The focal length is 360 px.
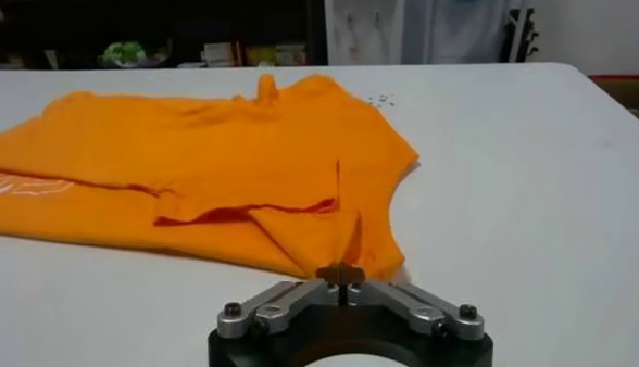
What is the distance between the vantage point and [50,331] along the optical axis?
229mm

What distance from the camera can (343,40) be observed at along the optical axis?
1423 millimetres

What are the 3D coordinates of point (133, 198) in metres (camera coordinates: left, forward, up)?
(0.178, 0.343, -0.014)

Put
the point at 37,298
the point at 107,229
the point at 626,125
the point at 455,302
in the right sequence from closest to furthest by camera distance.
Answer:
1. the point at 455,302
2. the point at 37,298
3. the point at 107,229
4. the point at 626,125

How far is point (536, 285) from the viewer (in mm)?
234

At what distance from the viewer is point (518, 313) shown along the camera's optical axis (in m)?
0.219

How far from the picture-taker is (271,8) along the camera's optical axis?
1.720 m

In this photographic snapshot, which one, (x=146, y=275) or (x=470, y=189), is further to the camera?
(x=470, y=189)

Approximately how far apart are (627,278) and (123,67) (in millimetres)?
2005

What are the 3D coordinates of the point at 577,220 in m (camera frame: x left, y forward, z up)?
(-0.203, 0.280, -0.030)

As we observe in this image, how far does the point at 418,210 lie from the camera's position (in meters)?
0.304

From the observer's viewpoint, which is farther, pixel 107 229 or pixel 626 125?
pixel 626 125

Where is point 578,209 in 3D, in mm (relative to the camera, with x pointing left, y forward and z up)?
(-212, 290, -21)

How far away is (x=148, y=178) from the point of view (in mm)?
368

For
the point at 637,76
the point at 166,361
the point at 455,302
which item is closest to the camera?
the point at 166,361

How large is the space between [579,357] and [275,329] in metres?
0.171

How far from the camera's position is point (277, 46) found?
1.738m

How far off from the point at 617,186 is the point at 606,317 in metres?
0.152

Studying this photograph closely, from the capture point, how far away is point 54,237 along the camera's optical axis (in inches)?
11.88

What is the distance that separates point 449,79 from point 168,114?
0.410m

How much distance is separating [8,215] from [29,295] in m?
0.117

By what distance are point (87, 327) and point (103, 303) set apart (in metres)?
0.019

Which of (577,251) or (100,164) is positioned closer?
(577,251)
